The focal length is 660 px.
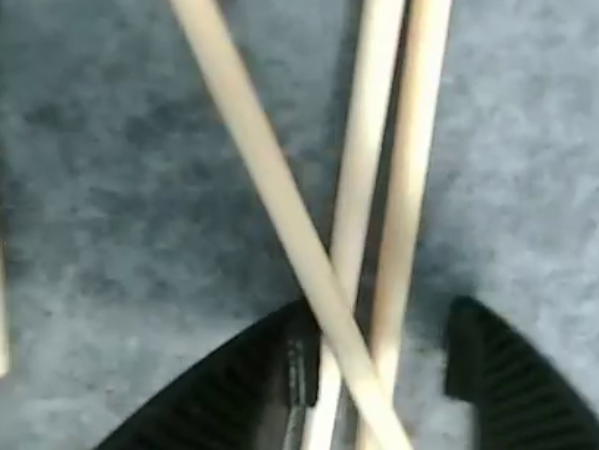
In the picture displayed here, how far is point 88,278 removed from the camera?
120 millimetres

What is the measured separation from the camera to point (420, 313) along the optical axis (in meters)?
0.116

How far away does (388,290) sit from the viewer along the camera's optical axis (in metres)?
0.112

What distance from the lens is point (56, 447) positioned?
0.139 metres

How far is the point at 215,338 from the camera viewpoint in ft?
0.403

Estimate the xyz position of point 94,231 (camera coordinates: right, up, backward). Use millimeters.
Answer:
(-34, -1, -116)

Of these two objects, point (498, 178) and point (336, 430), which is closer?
point (498, 178)

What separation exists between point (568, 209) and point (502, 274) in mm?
16

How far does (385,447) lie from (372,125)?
5.9cm

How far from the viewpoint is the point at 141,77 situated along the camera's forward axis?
4.06 inches

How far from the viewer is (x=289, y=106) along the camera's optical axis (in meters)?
0.102

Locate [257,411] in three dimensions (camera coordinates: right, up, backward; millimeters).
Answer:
(-6, -27, -98)

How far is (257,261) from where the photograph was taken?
11.5cm

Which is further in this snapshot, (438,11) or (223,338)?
(223,338)

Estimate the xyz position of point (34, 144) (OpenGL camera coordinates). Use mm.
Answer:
(-42, 13, -110)

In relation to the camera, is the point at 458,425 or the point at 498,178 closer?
the point at 498,178

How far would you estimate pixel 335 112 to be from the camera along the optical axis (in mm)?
102

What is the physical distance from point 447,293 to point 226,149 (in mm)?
45

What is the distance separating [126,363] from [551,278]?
7.8cm

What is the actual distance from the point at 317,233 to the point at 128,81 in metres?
0.038

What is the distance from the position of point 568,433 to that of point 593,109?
0.047 metres
